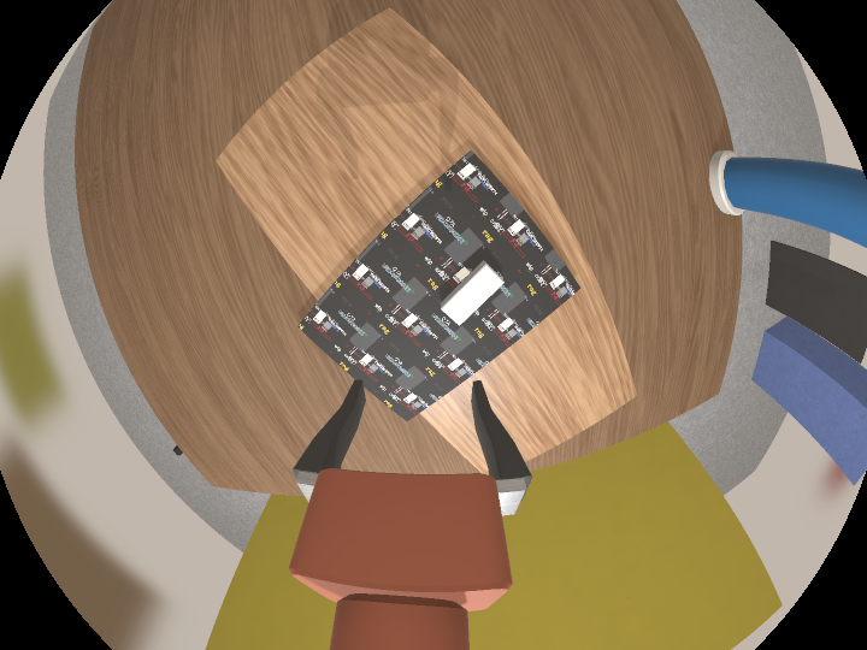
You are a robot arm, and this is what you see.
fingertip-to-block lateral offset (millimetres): right 42
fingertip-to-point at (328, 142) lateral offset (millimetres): left 95
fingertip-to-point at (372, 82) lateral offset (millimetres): left 50
